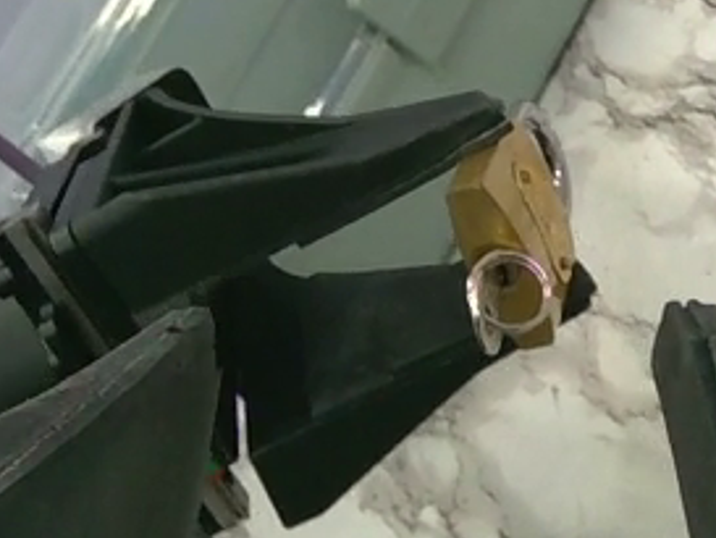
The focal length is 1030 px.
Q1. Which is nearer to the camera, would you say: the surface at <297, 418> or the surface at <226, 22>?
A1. The surface at <297, 418>.

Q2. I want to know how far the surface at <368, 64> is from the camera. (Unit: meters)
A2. Around 0.478 m.

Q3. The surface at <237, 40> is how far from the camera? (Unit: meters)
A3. Around 0.468 m.

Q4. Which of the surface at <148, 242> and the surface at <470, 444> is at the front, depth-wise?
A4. The surface at <148, 242>.

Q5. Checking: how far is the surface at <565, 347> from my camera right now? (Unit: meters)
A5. Around 0.462 m.

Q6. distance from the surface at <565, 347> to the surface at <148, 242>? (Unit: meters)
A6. Around 0.301 m.

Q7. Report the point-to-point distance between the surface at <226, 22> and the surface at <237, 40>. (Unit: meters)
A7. Around 0.009 m.

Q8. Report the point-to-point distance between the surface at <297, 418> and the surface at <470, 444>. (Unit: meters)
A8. Around 0.278 m.

